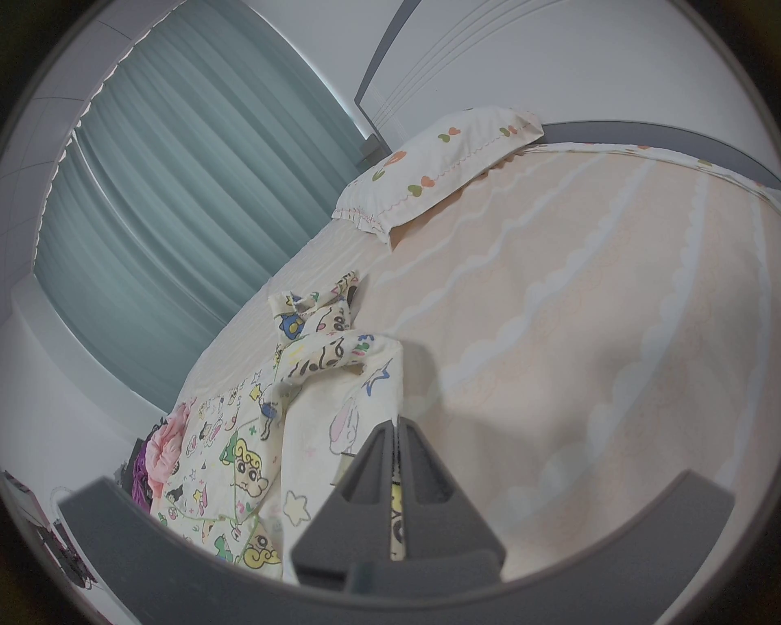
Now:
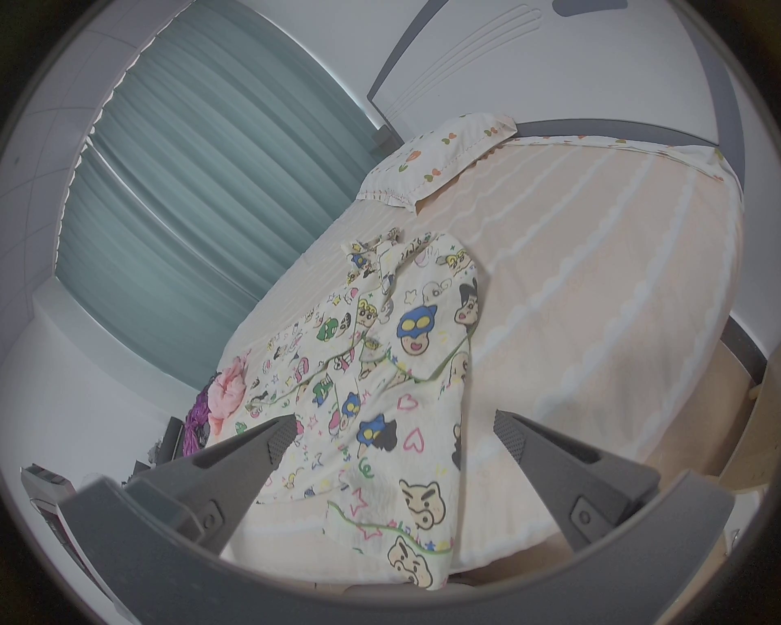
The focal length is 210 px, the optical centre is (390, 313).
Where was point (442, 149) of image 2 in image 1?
[439, 149]
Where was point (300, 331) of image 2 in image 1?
[222, 415]
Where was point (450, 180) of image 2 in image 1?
[449, 195]
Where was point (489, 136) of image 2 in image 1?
[506, 136]
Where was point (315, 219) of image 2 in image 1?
[292, 237]
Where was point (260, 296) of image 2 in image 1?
[223, 323]
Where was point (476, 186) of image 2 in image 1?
[495, 208]
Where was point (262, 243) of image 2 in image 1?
[232, 261]
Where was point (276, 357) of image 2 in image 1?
[201, 437]
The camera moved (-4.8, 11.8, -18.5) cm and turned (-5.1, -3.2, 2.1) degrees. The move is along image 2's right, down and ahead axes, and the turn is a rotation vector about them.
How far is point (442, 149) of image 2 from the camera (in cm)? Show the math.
In image 1: (439, 149)
Lens distortion: too large to triangulate
Estimated depth ≈ 44.6 cm
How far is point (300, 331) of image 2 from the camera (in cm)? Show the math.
In image 1: (222, 415)
Lens distortion: too large to triangulate
Estimated depth ≈ 49.6 cm
